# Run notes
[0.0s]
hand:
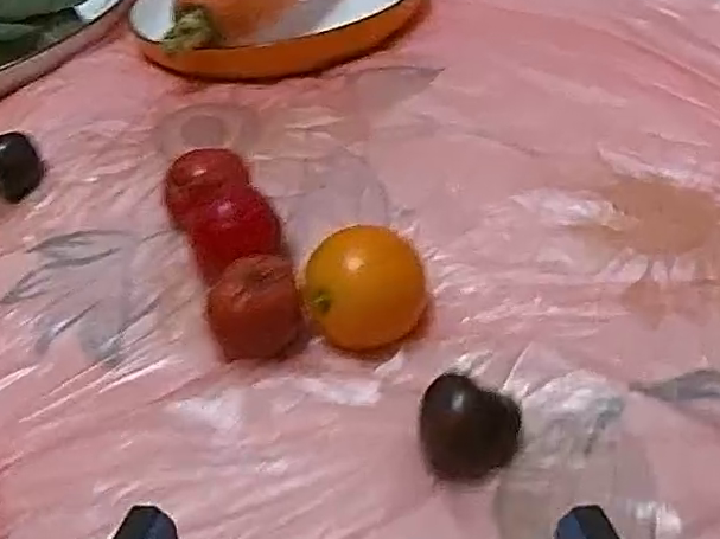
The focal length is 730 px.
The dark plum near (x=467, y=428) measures 2.8 centimetres across.
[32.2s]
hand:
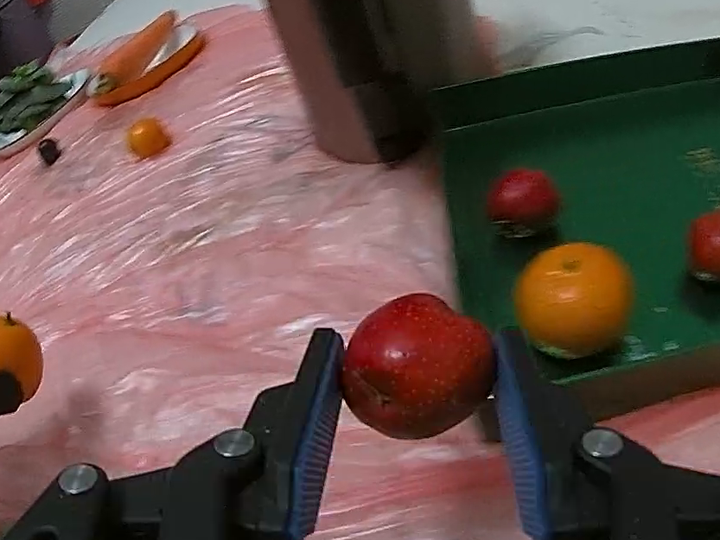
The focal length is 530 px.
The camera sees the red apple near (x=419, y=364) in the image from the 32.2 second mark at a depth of 10.3 centimetres.
